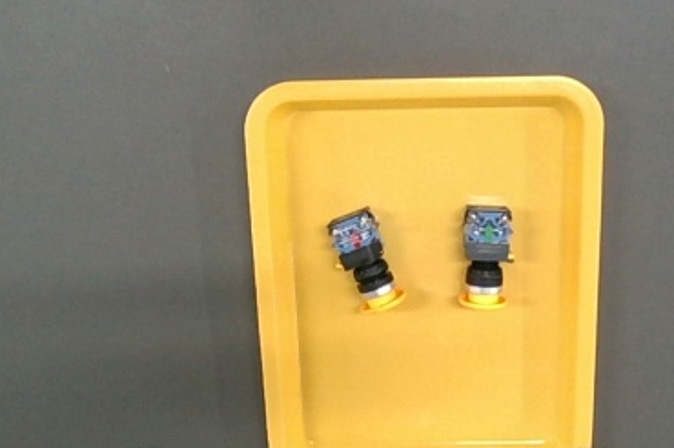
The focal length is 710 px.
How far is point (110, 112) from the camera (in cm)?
55.0
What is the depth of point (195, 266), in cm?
57.5
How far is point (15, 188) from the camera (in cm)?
56.5
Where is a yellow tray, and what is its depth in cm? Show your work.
Location: (427, 392)
Endpoints: (257, 285), (596, 280)
Size in pixels = √((596 - 257)² + (285 - 280)²) = 339 px
Actual size ≈ 26.2 cm
Depth = focal length · actual size / size in pixels = 710 · 26.2 / 339 = 54.9 cm
